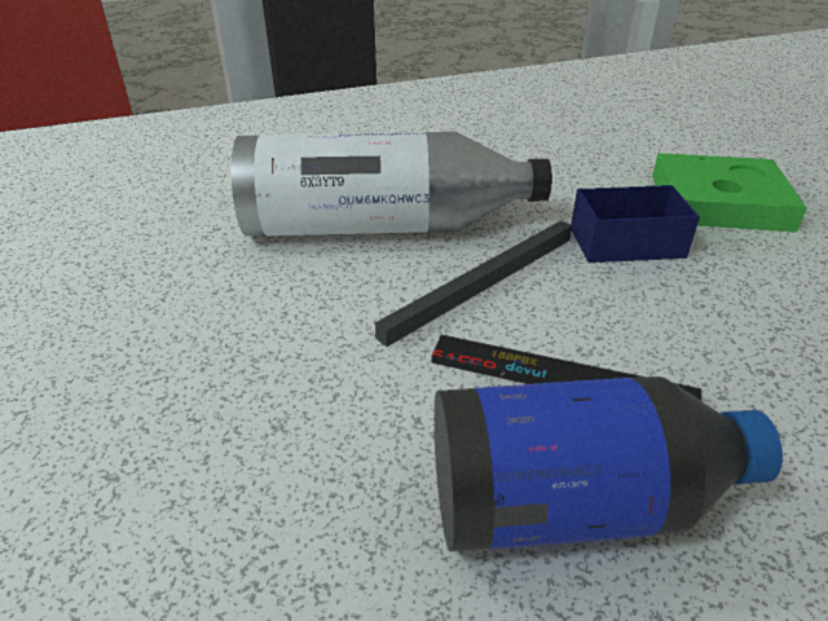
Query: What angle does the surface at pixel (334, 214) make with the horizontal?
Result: around 82°
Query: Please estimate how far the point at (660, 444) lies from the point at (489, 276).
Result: around 19 cm
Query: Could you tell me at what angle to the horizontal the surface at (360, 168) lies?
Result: around 47°
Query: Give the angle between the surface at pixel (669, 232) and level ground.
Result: around 90°
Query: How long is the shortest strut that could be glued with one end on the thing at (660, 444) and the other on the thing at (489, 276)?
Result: around 8 cm
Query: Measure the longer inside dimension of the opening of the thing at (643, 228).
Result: around 7 cm
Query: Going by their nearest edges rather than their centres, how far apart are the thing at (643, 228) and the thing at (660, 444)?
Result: around 16 cm
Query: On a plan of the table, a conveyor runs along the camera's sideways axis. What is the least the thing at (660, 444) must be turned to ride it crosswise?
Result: around 85°
